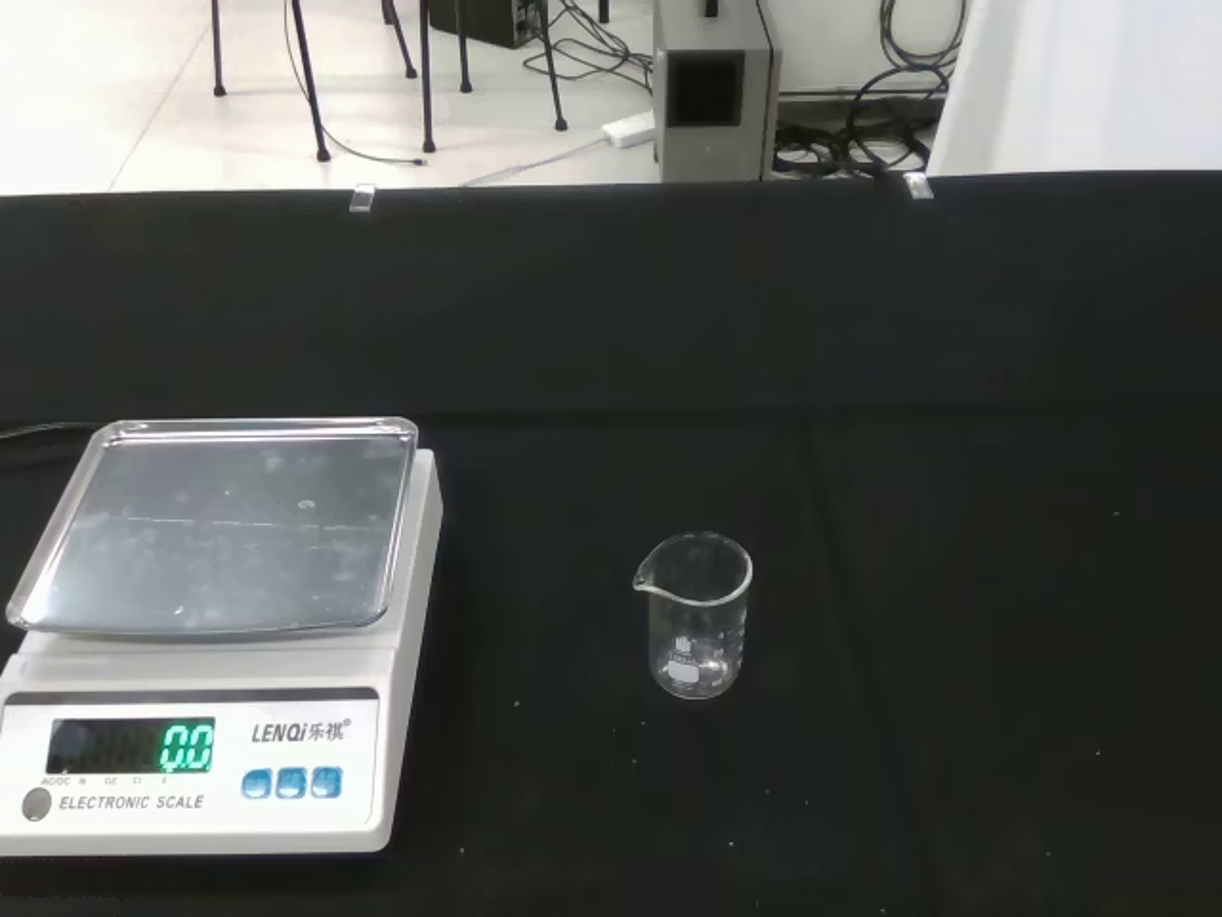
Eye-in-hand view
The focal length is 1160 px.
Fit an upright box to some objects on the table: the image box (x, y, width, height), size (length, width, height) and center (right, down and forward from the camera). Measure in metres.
1. glass beaker: [632, 533, 120, 166], [0.057, 0.051, 0.074], [0.042, 0.085, 0.612] m

